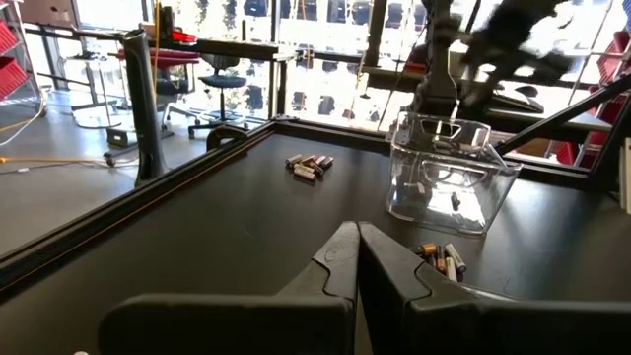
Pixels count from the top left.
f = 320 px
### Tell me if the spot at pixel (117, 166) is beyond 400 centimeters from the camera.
nope

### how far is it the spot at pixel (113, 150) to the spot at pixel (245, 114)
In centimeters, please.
The distance is about 133.4 centimeters.

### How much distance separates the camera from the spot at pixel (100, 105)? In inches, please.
I'd estimate 138.4 inches.

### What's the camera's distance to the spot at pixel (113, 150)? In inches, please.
113.4 inches, roughly.

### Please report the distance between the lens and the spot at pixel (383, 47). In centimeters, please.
Somewhere near 114.0 centimeters.

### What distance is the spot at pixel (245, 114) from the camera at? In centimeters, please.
357.9 centimeters from the camera.

